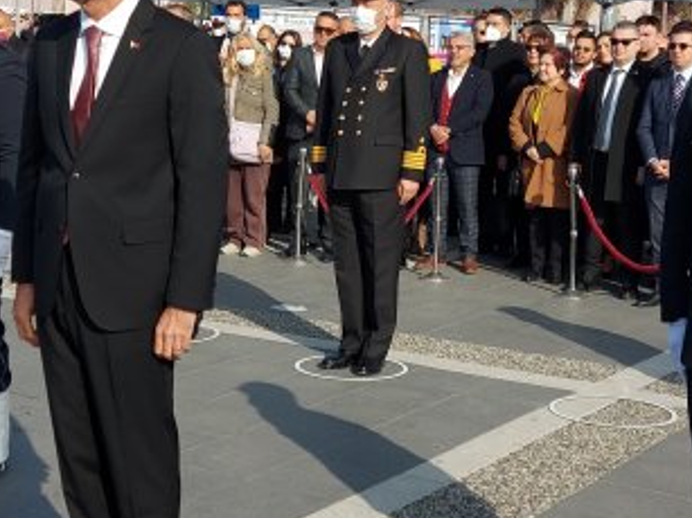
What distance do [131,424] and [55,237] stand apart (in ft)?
1.88

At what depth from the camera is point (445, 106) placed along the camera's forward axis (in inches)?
464

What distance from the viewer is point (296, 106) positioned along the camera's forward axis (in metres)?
12.6

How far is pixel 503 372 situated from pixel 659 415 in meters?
1.20

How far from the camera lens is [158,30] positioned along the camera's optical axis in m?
3.94

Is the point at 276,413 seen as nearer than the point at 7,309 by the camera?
Yes

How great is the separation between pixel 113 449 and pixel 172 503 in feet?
0.82

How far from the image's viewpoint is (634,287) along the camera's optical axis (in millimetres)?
10827

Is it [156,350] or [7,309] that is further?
[7,309]

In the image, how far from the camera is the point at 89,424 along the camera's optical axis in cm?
408

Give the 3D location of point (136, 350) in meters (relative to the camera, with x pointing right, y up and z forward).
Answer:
(-0.59, -0.26, 3.95)

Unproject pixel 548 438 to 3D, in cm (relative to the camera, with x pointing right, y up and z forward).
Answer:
(97, -86, 657)

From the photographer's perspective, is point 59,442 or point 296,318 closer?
point 59,442

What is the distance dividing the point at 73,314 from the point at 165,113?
2.04ft

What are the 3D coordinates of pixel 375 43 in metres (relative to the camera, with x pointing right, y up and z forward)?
(0.17, 1.26, 8.10)

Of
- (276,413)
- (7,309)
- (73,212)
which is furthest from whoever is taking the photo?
(7,309)

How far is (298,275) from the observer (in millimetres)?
11482

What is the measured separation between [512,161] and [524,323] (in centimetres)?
280

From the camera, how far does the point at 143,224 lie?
3882mm

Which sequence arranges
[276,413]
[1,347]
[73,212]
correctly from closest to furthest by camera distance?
[73,212], [1,347], [276,413]

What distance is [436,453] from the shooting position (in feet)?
20.6

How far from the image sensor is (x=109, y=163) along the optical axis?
12.7 feet

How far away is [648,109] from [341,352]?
3585 millimetres
